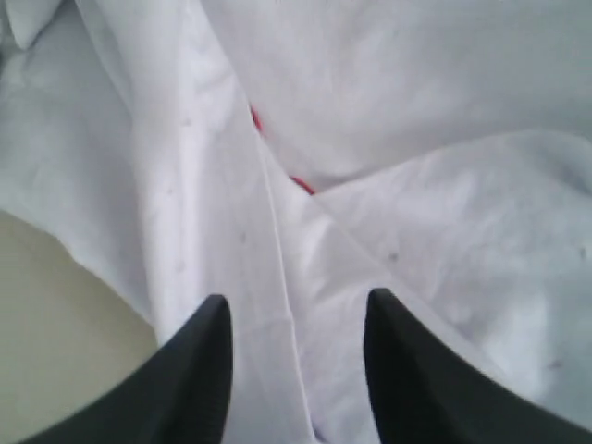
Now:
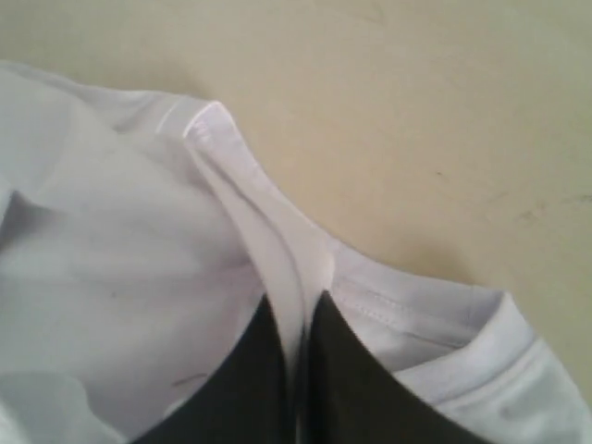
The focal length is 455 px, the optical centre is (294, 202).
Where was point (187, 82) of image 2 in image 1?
out of view
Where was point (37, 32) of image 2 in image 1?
out of view
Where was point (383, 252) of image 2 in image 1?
out of view
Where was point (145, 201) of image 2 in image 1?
out of view
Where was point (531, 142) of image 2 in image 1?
out of view
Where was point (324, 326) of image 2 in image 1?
on the gripper
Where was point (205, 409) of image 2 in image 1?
on the gripper
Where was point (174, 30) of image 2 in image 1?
out of view
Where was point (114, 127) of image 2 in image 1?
out of view
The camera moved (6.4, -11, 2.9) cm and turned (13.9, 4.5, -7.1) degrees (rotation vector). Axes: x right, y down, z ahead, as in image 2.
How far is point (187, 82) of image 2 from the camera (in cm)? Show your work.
Match in image 1: out of view, so can't triangulate
Depth ≈ 23.9 cm
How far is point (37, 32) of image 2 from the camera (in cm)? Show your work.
Match in image 1: out of view, so can't triangulate
Depth ≈ 25.9 cm
